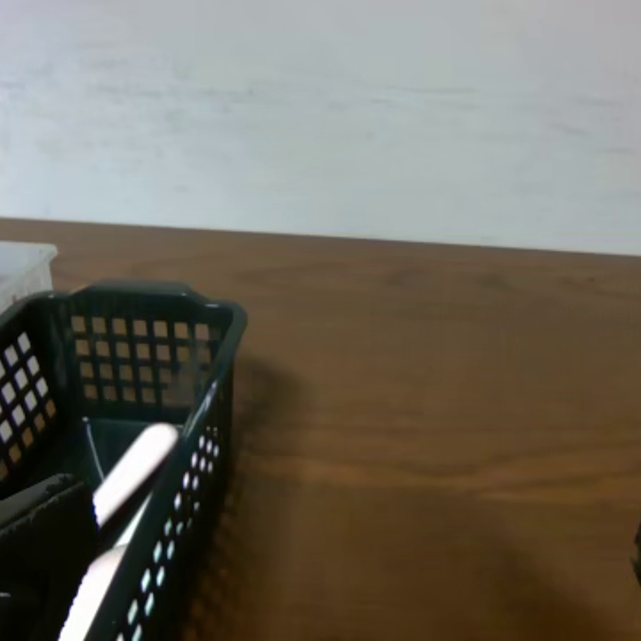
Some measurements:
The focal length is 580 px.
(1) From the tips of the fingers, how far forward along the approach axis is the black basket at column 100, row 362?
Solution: About 0.225 m.
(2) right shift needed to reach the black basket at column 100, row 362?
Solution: No.
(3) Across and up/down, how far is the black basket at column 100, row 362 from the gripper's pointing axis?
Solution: Left by 0.155 m / down by 0.093 m.
